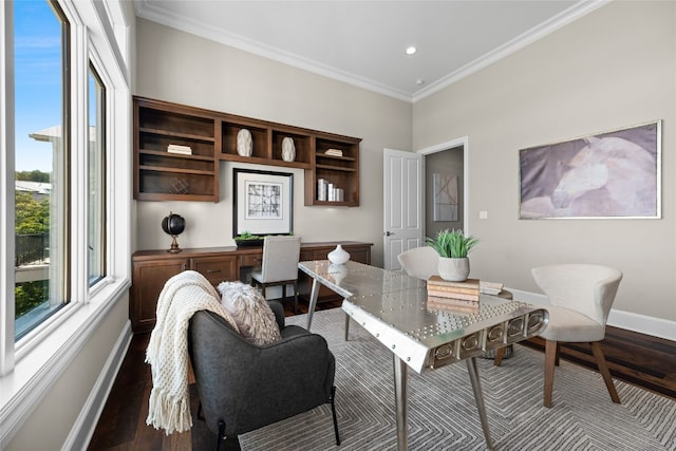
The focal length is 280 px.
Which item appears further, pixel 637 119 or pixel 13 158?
pixel 637 119

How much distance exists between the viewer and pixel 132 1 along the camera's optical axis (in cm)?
279

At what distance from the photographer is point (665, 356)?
2.22 metres

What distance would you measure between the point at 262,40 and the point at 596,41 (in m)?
3.78

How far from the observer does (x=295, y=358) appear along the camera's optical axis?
118 cm

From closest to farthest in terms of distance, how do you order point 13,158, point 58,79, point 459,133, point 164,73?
point 13,158 < point 58,79 < point 164,73 < point 459,133

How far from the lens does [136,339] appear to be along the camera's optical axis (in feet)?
8.43

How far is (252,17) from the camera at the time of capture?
318 centimetres

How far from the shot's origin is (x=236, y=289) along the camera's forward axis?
1.47 metres

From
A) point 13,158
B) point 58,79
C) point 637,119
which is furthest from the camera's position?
point 637,119

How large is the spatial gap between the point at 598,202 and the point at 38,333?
14.4ft

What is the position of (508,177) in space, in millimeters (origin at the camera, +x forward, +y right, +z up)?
(3723, 2270, 632)

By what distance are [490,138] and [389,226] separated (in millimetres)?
1928

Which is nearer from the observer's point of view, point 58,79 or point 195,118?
point 58,79

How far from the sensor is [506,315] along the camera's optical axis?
1156 mm

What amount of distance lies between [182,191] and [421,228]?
3.80 metres

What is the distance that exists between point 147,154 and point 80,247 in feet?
6.13

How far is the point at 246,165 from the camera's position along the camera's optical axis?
12.0ft

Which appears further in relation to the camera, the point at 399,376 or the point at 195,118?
the point at 195,118

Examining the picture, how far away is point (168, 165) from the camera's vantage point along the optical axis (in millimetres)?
3262

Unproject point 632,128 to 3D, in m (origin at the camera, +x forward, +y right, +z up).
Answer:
(2.71, 2.85, 0.94)

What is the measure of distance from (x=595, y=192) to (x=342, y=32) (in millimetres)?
3348

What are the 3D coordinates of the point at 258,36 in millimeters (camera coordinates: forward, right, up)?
(3525, -1005, 2382)
